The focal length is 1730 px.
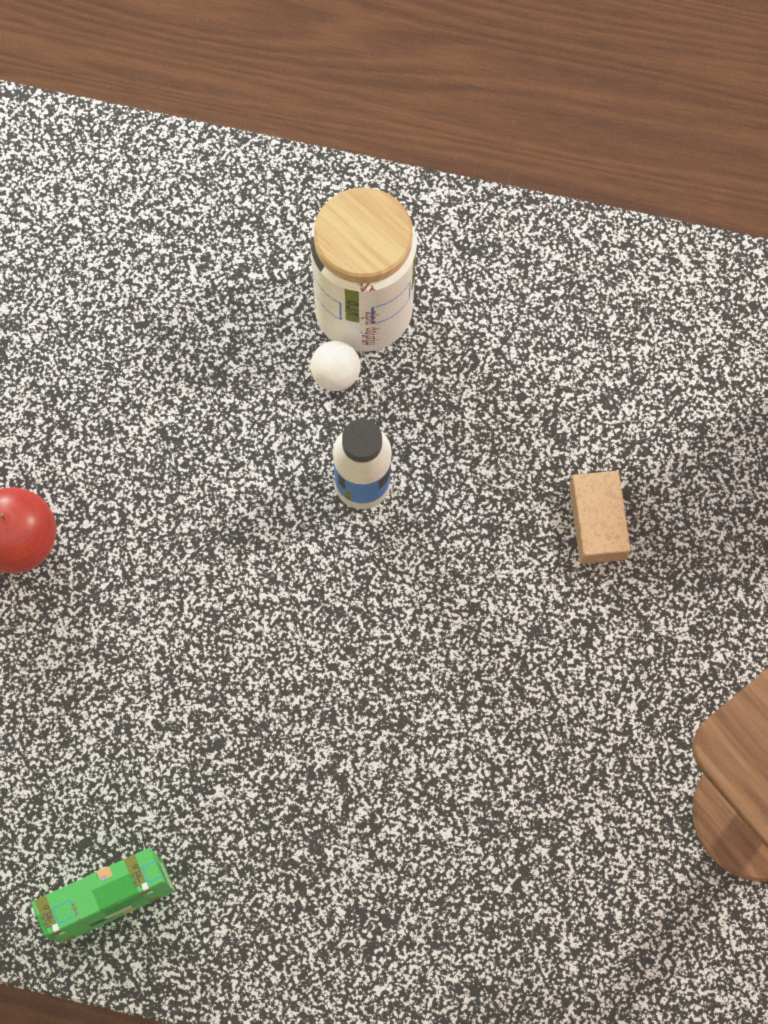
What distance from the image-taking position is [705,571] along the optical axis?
1.357 metres

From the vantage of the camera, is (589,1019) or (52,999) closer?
(589,1019)

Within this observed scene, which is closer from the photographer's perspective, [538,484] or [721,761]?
[721,761]

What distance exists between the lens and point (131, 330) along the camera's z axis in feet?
4.640

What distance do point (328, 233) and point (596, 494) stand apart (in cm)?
29.0

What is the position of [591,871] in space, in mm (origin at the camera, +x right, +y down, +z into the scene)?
(154, 267, 1287)

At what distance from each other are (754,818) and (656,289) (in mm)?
549

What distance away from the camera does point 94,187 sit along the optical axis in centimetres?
145.3

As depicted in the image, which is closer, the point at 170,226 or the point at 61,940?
the point at 61,940

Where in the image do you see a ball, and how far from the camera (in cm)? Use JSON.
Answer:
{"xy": [335, 366], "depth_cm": 136.5}

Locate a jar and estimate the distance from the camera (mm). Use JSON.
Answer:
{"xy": [363, 268], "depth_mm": 1277}

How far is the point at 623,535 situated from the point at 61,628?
0.440m

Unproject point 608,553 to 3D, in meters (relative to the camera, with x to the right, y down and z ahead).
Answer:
(0.173, 0.032, 1.336)

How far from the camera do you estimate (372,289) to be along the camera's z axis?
129.3cm

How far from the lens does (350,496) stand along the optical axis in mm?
1345

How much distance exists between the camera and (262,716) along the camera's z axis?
1.320 meters

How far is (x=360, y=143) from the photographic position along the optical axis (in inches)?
87.81

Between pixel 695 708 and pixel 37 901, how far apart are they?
50.8 cm

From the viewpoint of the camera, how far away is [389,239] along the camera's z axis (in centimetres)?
128.4
